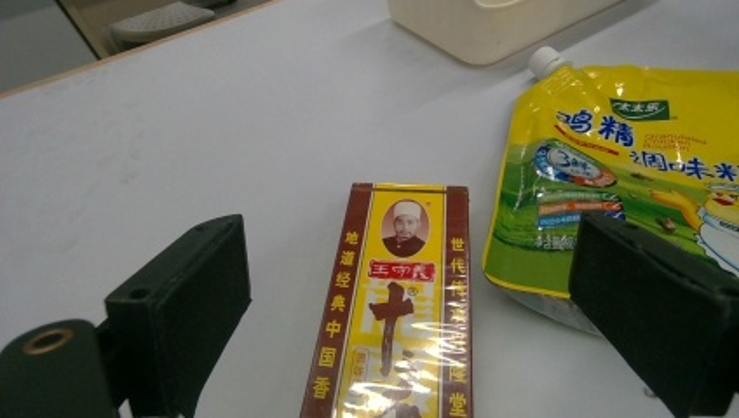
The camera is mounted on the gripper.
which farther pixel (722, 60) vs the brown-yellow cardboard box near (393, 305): pixel (722, 60)
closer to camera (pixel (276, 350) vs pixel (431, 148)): pixel (276, 350)
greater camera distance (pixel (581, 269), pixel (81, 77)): pixel (81, 77)
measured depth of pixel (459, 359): 0.14 meters
